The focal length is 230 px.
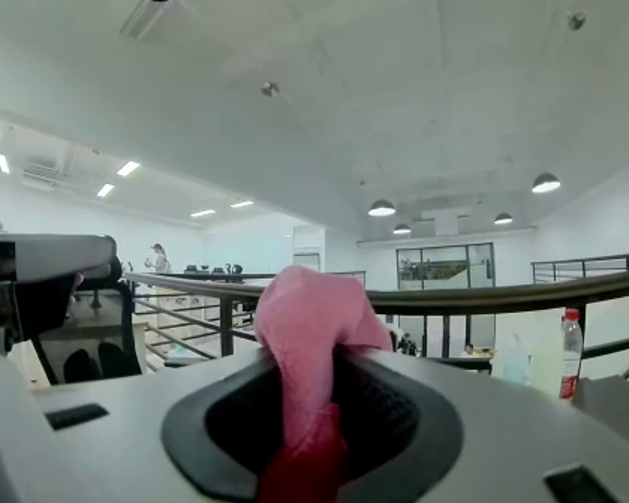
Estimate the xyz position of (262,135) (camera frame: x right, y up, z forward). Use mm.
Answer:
(-821, 1819, 3266)

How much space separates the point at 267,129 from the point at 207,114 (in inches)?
41.42

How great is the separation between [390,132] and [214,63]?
9.681 ft

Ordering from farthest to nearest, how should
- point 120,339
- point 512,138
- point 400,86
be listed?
point 512,138
point 400,86
point 120,339

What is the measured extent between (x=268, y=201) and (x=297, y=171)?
90.8cm

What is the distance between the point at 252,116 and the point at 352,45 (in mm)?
1753

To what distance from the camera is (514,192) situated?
492.0 centimetres

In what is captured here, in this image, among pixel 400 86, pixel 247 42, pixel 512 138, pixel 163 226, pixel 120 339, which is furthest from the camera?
pixel 163 226

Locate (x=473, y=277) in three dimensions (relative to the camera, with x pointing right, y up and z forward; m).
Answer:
(4.756, -0.852, 5.993)

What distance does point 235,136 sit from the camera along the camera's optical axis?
2.904 meters

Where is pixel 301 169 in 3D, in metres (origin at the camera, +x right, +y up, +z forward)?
(-0.247, 1.563, 4.178)

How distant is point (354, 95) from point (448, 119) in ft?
5.442

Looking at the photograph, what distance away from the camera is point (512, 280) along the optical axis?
544.3cm

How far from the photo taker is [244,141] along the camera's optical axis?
304.0 centimetres

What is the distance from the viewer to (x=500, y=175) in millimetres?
4348

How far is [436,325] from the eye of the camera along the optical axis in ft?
24.752

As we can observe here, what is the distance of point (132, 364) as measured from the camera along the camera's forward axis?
31.38 inches

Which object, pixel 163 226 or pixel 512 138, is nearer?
pixel 512 138

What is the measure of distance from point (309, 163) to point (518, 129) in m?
4.016

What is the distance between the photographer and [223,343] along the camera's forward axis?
43.30 inches

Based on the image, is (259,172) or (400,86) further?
(259,172)

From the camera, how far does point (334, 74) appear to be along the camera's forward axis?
7.981ft

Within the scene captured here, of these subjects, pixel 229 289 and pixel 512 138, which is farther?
pixel 512 138
